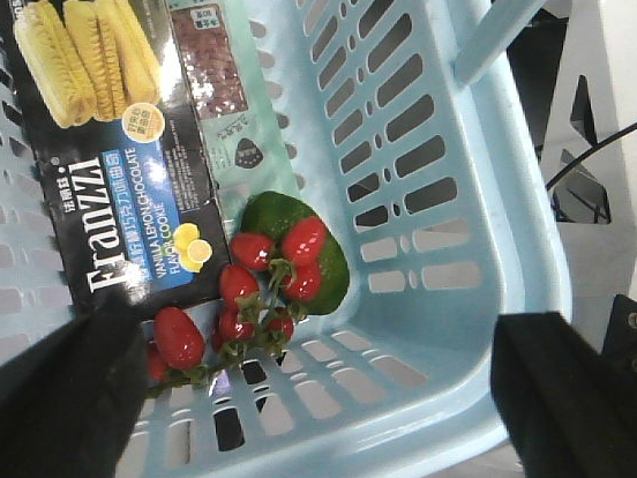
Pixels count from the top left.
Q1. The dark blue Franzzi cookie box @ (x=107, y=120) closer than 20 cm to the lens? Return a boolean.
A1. False

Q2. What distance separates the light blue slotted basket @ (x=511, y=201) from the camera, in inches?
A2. Roughly 8.7 in.

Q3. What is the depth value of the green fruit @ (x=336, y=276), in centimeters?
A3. Roughly 35.8 cm.

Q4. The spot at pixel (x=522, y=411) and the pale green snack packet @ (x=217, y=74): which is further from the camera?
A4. The pale green snack packet @ (x=217, y=74).

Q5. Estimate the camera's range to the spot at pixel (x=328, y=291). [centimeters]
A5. Roughly 35.8 cm.

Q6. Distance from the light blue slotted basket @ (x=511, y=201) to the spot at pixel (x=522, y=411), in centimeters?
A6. Roughly 13.5 cm.

